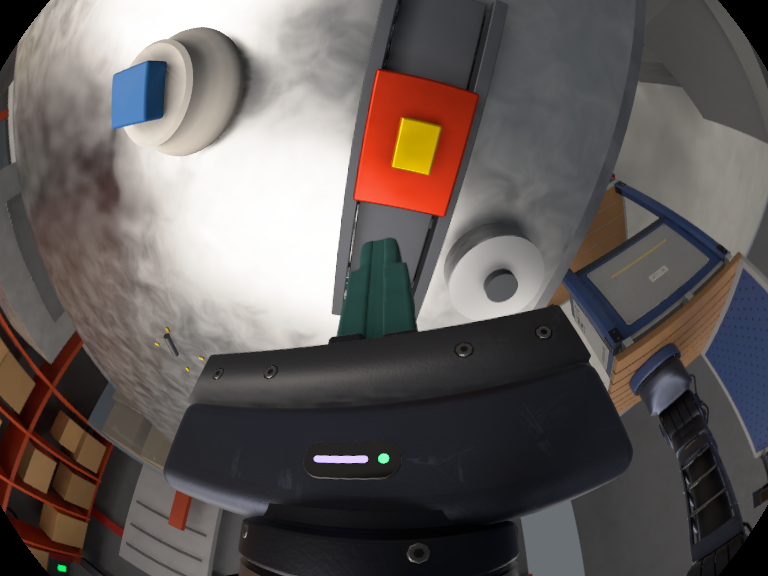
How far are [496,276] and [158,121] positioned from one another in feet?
1.117

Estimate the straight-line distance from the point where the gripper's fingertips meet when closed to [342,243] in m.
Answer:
0.099

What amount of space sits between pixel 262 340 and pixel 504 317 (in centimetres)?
37.5

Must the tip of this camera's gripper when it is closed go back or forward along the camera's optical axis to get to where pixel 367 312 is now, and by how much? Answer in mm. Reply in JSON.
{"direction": "back", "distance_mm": 54}

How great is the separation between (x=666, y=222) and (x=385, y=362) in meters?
1.168

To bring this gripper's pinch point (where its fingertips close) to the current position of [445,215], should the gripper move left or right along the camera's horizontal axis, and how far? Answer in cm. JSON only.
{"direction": "right", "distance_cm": 5.3}

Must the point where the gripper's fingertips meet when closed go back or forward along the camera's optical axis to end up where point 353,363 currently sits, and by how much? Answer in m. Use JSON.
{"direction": "back", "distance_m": 0.089}

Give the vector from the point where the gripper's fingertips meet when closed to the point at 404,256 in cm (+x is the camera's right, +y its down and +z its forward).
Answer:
(2.2, -1.3, 11.5)

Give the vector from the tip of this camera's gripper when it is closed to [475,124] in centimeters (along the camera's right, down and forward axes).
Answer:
(7.3, -11.0, 2.3)

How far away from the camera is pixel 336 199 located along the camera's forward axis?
9.57 inches

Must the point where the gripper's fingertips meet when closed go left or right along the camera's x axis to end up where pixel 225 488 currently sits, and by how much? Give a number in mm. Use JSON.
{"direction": "left", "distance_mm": 33}

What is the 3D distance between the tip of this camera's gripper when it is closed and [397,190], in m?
0.079

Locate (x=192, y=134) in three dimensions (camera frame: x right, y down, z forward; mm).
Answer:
(-170, -136, 165)

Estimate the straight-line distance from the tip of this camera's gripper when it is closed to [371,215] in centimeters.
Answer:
10.2

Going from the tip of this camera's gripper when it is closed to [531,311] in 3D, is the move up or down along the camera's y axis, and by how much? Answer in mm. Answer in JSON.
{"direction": "down", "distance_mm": 25}

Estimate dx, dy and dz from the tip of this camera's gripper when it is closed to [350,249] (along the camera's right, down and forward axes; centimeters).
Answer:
(-3.1, -1.7, 9.7)

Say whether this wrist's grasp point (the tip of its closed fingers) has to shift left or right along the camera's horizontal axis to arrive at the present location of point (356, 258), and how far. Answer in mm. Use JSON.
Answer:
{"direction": "left", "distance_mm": 27}

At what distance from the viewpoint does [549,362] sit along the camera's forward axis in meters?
0.049

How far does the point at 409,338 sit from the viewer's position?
6.6 cm

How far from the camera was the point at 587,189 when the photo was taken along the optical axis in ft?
0.730
